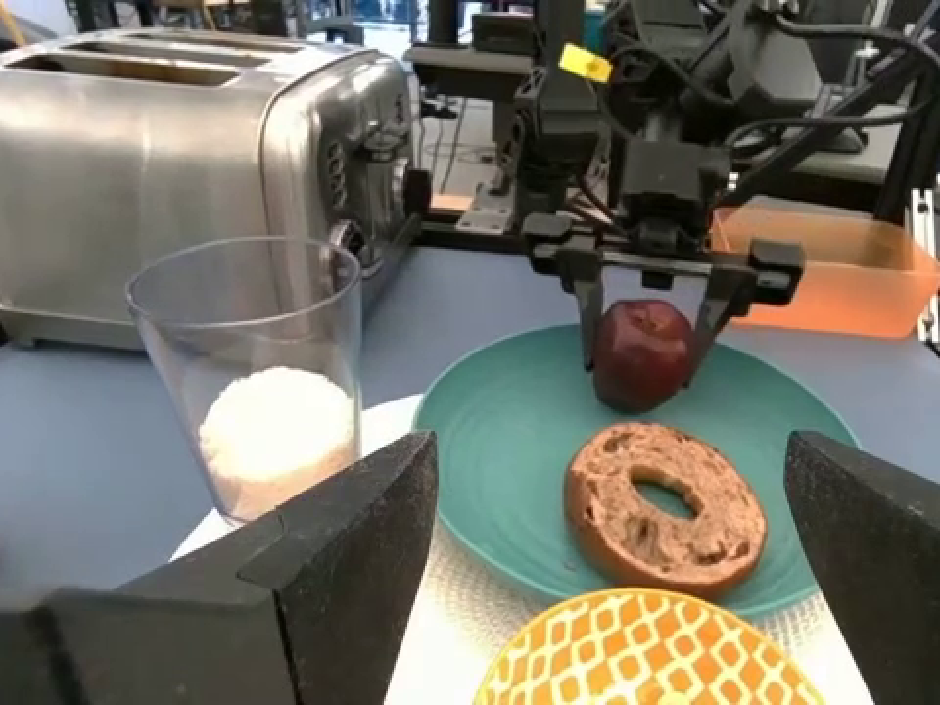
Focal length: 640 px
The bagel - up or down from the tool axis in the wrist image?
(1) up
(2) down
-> 2
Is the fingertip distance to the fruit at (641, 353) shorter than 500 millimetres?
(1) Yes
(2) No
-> 1
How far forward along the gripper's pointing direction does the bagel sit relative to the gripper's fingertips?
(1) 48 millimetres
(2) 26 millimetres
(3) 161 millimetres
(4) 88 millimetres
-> 3
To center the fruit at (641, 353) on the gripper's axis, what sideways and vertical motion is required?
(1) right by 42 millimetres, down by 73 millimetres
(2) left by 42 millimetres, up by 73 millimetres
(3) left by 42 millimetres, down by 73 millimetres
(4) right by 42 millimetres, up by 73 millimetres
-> 1
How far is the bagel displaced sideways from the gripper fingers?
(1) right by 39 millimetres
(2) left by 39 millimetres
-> 1
